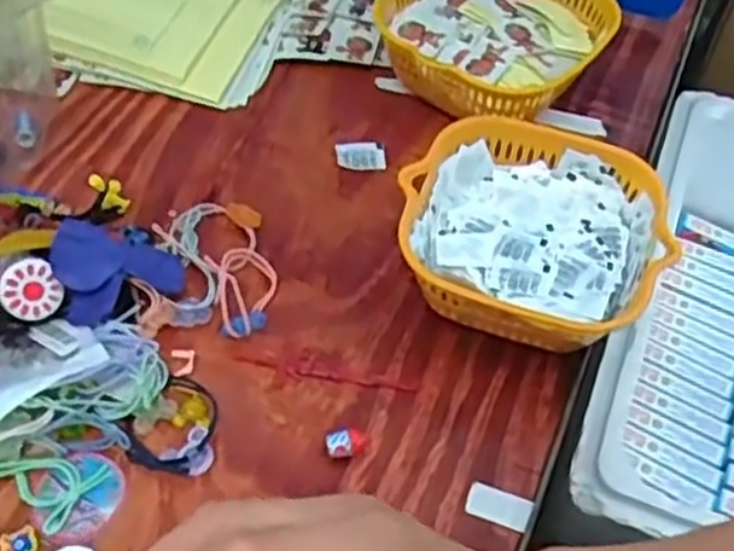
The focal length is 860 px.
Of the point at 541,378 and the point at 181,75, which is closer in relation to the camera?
the point at 541,378

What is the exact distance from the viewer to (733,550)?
0.313m

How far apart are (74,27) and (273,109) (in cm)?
15.7

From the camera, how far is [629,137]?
60.6cm

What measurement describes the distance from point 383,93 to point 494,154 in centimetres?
12.5

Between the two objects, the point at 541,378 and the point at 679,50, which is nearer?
the point at 541,378

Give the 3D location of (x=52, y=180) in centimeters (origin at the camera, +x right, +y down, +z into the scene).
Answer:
(-19.7, -5.9, 54.3)

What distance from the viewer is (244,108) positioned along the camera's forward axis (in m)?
0.600

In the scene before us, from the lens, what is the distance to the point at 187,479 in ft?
1.420

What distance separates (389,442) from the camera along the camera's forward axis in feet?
1.481

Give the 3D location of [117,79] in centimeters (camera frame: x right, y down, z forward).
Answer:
(-17.4, -13.7, 60.3)

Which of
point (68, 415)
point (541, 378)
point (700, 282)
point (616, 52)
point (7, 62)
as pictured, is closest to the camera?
point (68, 415)

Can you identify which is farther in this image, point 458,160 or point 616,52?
point 616,52

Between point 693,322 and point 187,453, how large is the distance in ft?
1.689

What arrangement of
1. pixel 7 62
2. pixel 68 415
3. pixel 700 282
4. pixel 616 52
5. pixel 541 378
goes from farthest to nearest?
pixel 700 282, pixel 616 52, pixel 7 62, pixel 541 378, pixel 68 415

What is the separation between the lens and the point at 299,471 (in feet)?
1.444

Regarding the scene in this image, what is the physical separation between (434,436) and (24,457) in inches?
8.06

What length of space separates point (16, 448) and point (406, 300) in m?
0.219

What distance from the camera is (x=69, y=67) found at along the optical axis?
2.003 ft

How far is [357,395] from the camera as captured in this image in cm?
46.5

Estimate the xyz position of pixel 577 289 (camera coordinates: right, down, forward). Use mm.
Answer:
(116, 8, 472)

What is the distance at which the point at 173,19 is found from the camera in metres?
0.628

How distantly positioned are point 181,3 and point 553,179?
1.018ft
